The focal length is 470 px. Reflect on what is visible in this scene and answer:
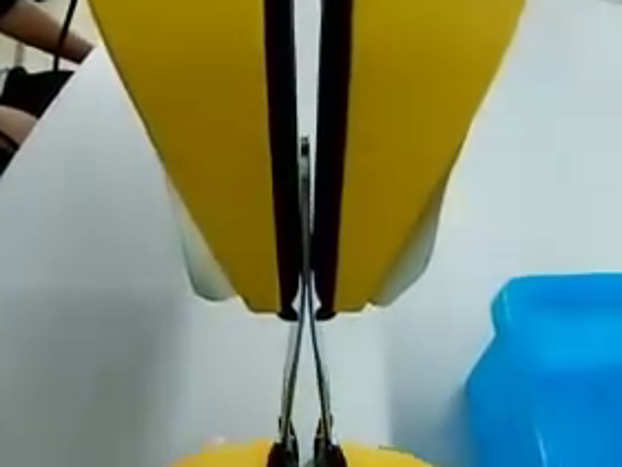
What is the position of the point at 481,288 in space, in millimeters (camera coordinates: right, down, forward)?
(72, 23, 189)

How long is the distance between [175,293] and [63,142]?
0.137 metres

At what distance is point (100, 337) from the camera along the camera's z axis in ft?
0.538

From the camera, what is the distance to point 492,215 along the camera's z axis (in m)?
0.219

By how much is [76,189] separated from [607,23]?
0.627 meters

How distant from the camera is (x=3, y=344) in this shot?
15.7 centimetres

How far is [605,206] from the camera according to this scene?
0.754 feet

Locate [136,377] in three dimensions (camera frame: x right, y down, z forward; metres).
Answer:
(-0.063, 0.052, 0.155)

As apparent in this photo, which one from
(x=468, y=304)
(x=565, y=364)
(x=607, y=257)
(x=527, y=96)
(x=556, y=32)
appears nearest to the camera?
(x=565, y=364)

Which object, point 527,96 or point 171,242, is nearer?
point 171,242

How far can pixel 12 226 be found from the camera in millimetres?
200

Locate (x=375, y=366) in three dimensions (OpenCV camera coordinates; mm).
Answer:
(23, 48, 164)

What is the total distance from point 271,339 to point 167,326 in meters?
0.040

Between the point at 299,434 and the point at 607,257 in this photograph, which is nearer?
the point at 299,434

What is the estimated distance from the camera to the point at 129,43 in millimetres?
44

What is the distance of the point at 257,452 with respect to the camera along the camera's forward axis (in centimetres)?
9.8

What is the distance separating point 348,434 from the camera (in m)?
0.145

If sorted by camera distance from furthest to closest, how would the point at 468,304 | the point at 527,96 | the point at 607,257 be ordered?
1. the point at 527,96
2. the point at 607,257
3. the point at 468,304

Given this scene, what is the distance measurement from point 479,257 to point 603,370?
75mm

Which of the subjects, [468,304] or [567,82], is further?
[567,82]

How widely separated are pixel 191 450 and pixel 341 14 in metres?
0.139

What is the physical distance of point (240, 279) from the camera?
2.10 inches

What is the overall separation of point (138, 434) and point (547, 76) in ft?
1.232
